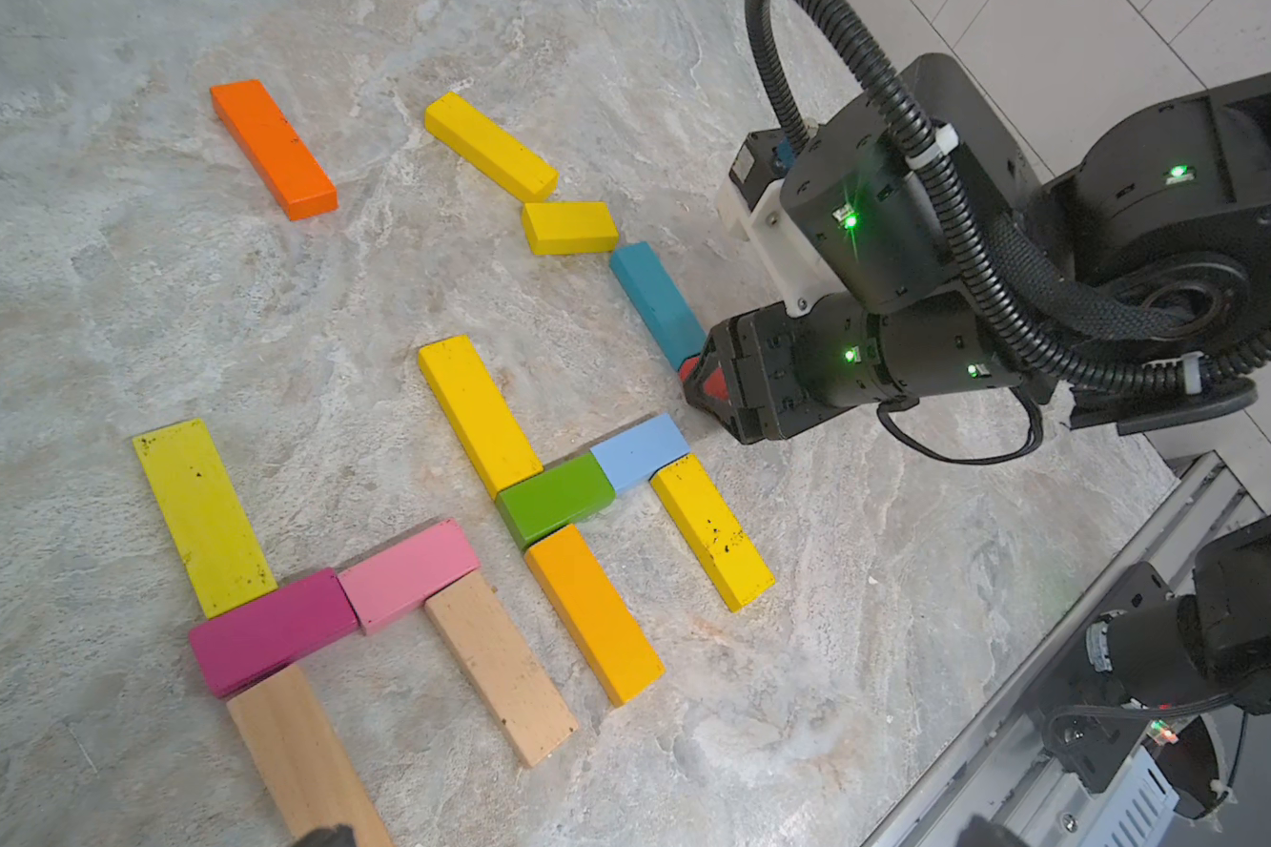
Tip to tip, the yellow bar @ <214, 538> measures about 8.5 centimeters.
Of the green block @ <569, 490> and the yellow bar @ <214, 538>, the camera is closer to the yellow bar.
